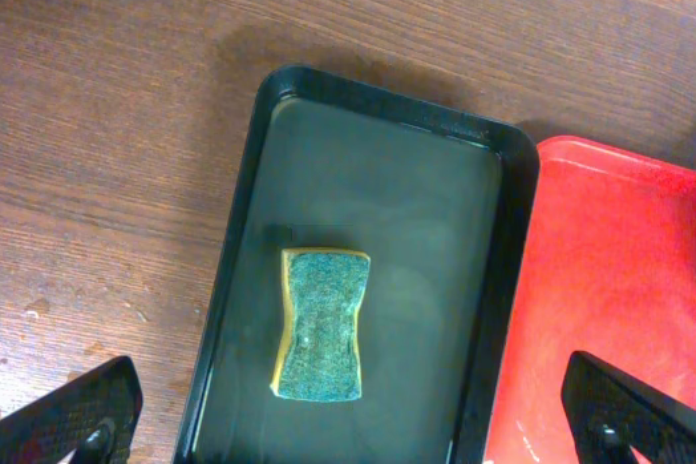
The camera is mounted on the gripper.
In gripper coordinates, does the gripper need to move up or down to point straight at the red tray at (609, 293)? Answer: down
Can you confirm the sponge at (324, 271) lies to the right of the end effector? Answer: no
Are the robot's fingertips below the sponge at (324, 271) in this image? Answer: yes
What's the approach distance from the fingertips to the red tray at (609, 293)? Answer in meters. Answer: 0.21 meters
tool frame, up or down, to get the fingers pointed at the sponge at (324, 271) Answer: down
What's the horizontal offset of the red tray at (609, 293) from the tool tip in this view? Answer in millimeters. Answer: 201 millimeters to the right
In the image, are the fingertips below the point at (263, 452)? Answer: no
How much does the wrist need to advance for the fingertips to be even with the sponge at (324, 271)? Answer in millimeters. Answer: 159 millimeters
